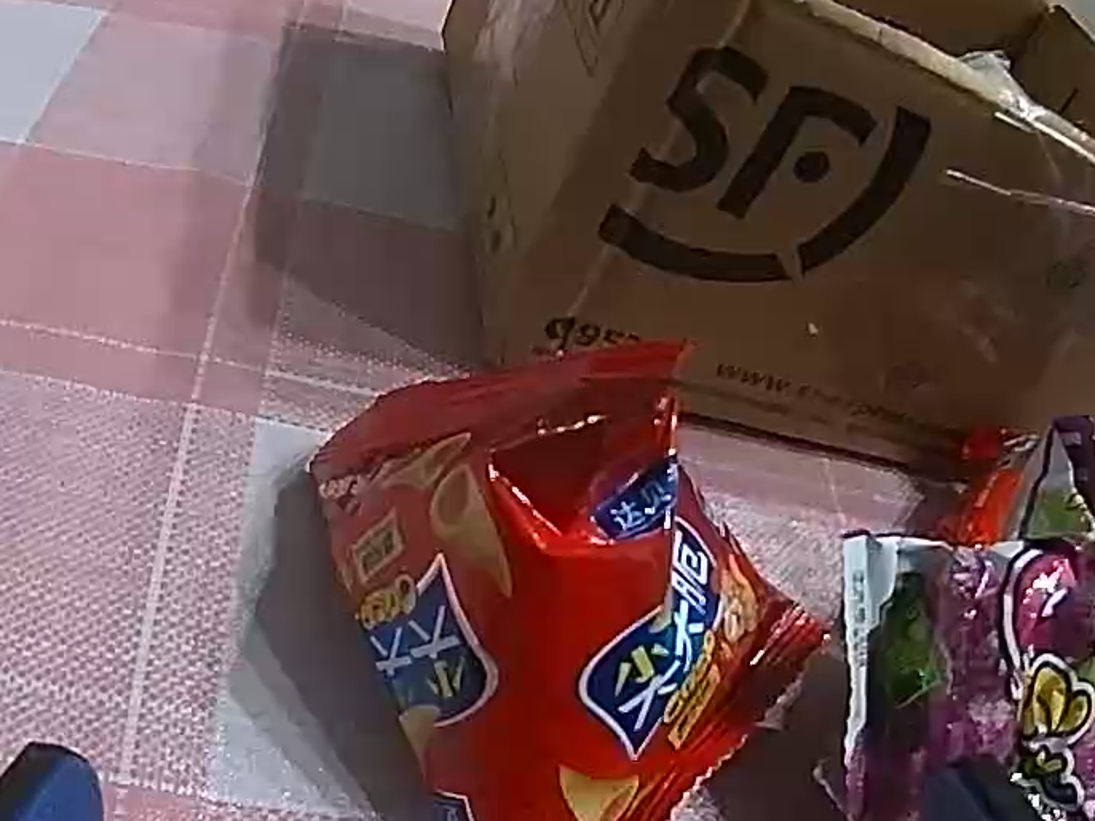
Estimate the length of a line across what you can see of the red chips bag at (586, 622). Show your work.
True span: about 7.4 cm
Edges: (485, 374), (667, 819)
Apparent span = sqrt((667 - 485)^2 + (819 - 374)^2) = 481 px
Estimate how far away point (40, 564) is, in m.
0.161
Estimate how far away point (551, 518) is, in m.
0.138
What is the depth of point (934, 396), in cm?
23.7
